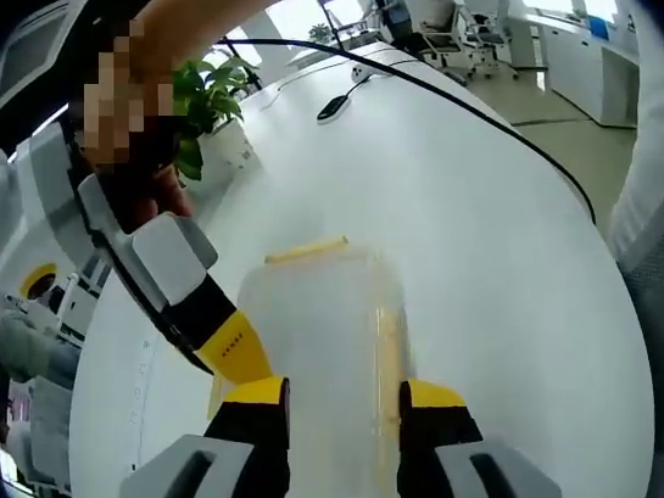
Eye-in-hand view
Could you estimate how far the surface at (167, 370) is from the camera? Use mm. 271 mm.
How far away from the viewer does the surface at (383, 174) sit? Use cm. 31.3 cm.
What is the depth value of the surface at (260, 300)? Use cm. 27.1 cm.
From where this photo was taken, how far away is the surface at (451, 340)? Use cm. 16.6 cm.
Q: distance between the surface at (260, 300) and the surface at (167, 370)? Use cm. 18.3 cm.
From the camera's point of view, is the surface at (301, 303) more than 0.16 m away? Yes.
